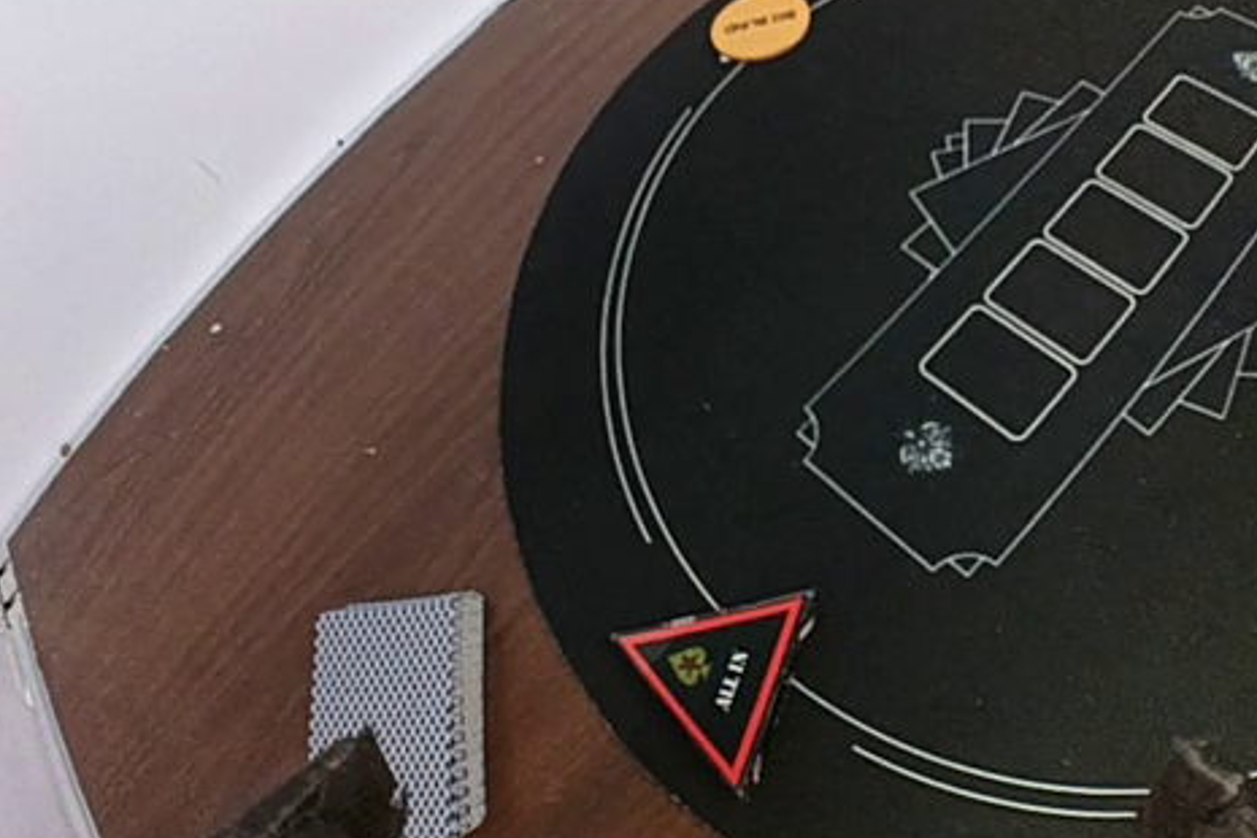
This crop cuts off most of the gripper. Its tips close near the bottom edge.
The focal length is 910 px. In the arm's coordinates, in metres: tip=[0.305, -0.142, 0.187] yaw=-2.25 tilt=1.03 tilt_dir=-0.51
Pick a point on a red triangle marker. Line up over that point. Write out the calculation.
Red triangle marker: at (715, 666)
Spot straight below the gripper: (932, 836)
Error right in the picture ≈ -0.065 m
Error up in the picture ≈ 0.055 m
Picture right, in the arm's axes = (cos(yaw), sin(yaw)) = (cos(-2.25), sin(-2.25)) = (-0.628, -0.778)
Picture up, in the arm's axes = (-sin(yaw), cos(yaw)) = (0.778, -0.628)
Move = error right × picture right + error up × picture up = -0.065 × (-0.628, -0.778) + 0.055 × (0.778, -0.628) = (0.084, 0.016) m
Goal = tip + move = (0.305, -0.142) + (0.084, 0.016) = (0.389, -0.126) m
Length of the move = √(0.084² + 0.016²) = 0.086 m
Lined up to begin with (within 0.02 m)? 0.086 ≥ 0.02, so no
